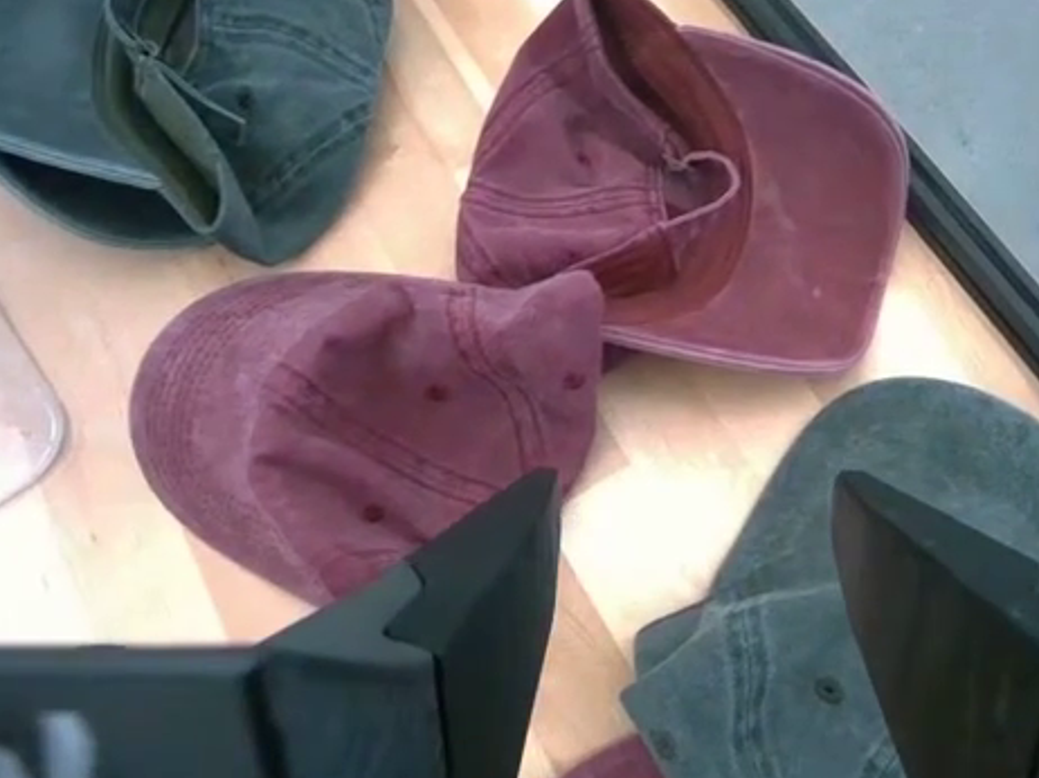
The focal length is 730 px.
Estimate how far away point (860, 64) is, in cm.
145.5
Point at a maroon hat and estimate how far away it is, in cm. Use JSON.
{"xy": [351, 396], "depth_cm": 28.8}
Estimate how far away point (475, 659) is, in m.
0.064
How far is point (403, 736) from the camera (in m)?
0.049
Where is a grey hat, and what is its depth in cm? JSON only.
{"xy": [752, 707], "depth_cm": 24.2}
